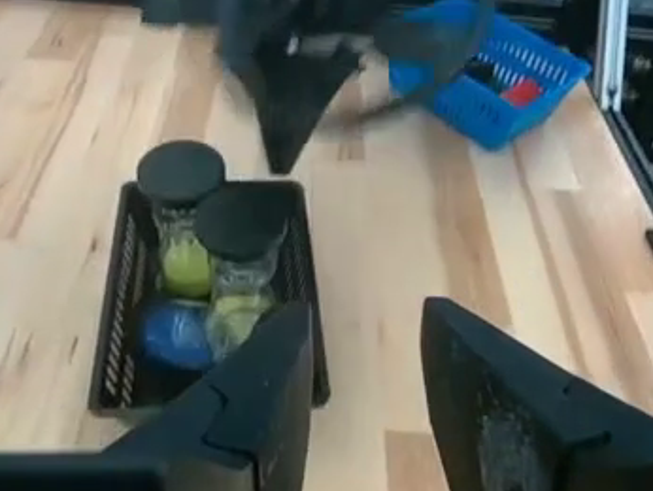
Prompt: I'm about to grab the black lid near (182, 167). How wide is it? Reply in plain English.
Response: The width of the black lid near (182, 167) is 0.046 meters.

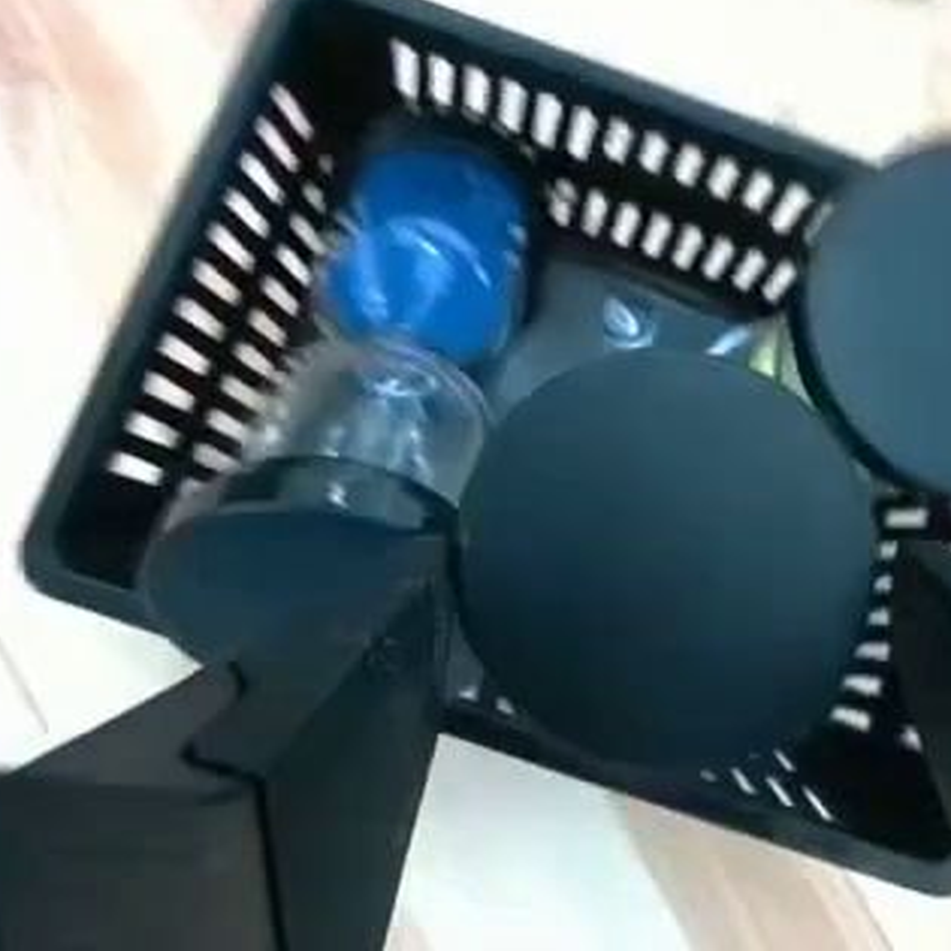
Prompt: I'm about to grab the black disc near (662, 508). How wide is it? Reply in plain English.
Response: The width of the black disc near (662, 508) is 0.044 meters.

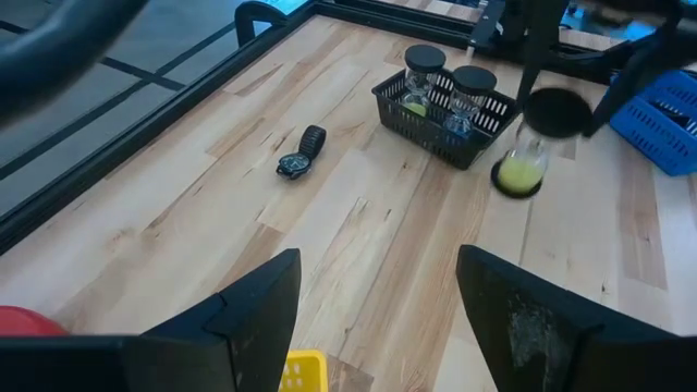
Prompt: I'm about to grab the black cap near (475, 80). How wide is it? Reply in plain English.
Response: The width of the black cap near (475, 80) is 0.044 meters.

